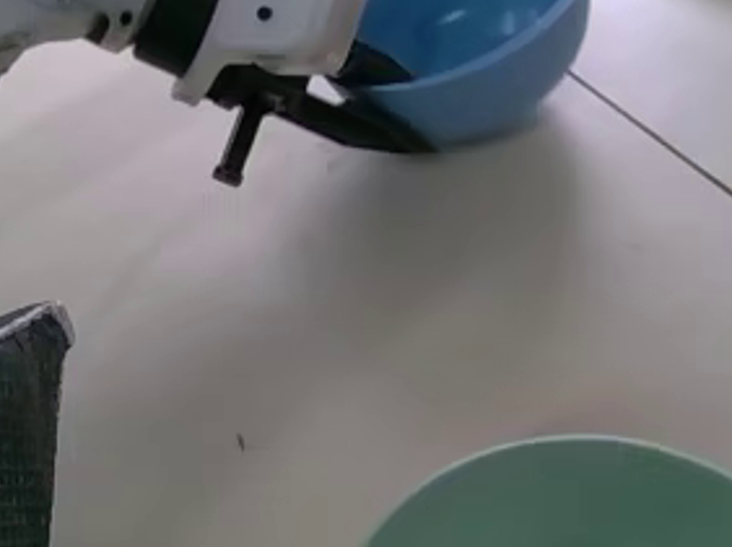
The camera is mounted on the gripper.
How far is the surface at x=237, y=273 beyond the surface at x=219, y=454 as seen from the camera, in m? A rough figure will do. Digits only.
0.07
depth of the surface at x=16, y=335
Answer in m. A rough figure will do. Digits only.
0.09
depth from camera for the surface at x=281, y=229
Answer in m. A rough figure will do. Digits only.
0.46
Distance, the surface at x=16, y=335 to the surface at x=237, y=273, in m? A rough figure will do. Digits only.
0.36
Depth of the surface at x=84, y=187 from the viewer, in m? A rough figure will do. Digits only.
0.50
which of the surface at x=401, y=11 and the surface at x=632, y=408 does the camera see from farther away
surface at x=401, y=11
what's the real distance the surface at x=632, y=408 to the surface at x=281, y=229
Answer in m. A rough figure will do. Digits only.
0.18
